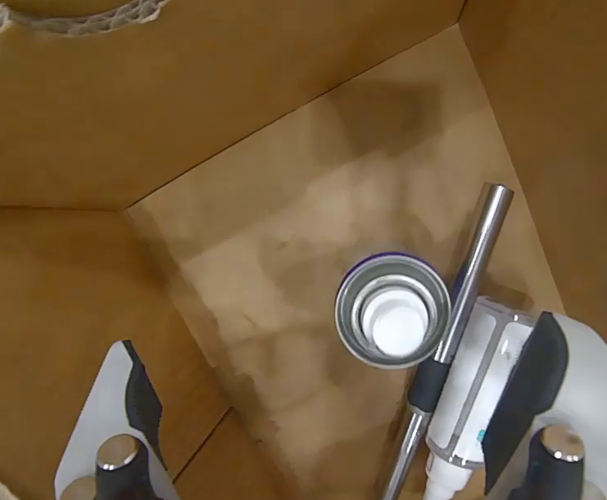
(1) Say the depth of the spot at column 308, row 168. Measure in cm.
Solution: 24.0 cm, roughly.
(2) Say the depth of the metal rod at column 451, row 352. Measure in cm.
Solution: 21.8 cm, roughly.
(3) Say the depth of the spot at column 288, row 299. Measure in cm.
Solution: 25.1 cm, roughly.
(4) Say the depth of the spot at column 147, row 11. Measure in cm.
Solution: 11.5 cm, roughly.
(5) Say the depth of the silver spray can at column 394, row 320. Measure in cm.
Solution: 13.7 cm, roughly.
(6) Say the depth of the spot at column 129, row 434. Measure in cm.
Solution: 8.9 cm, roughly.
(7) Judge whether the spot at column 312, row 144 lies more than 50 cm away from the camera.
Solution: Nope
(8) Say which is nearer to the lens: the spot at column 270, row 210 or the spot at column 183, row 8.
Solution: The spot at column 183, row 8.
